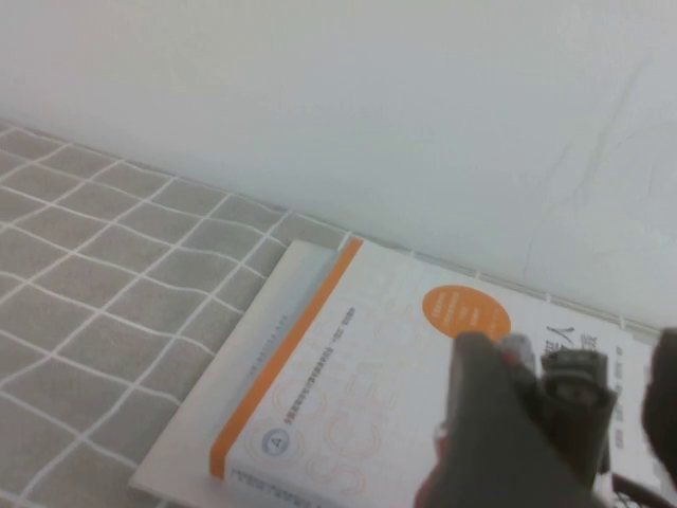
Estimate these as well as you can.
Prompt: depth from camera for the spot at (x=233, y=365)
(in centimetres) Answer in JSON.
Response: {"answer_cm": 33.8}

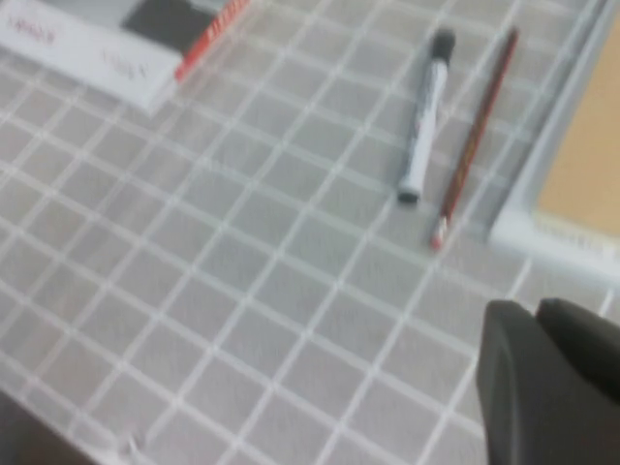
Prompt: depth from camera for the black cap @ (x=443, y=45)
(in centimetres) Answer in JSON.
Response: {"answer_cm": 43.5}

